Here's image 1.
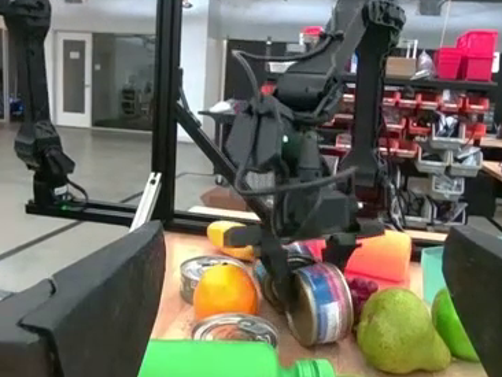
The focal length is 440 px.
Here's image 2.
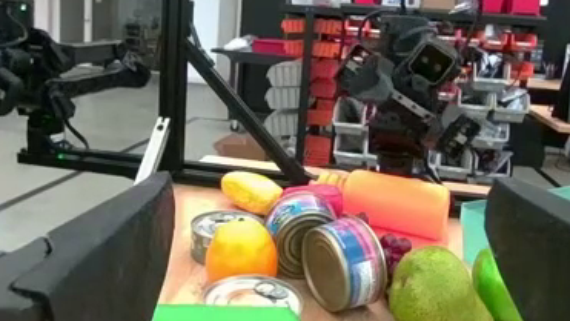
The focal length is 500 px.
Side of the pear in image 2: right.
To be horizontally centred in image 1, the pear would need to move left.
